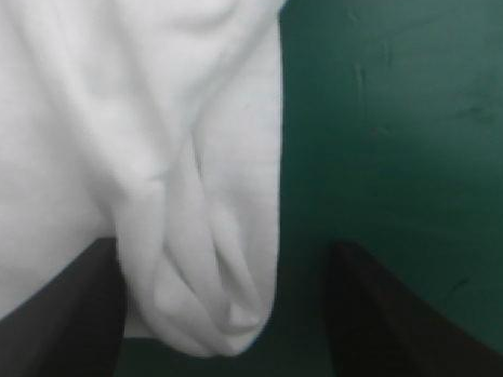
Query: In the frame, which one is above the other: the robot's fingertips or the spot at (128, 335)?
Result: In the frame, the robot's fingertips are above the spot at (128, 335).
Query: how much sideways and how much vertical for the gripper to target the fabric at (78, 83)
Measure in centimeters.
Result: Approximately 3 cm left and 5 cm up.
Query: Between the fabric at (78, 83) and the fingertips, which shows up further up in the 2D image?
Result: The fabric at (78, 83) is further up in the 2D image.
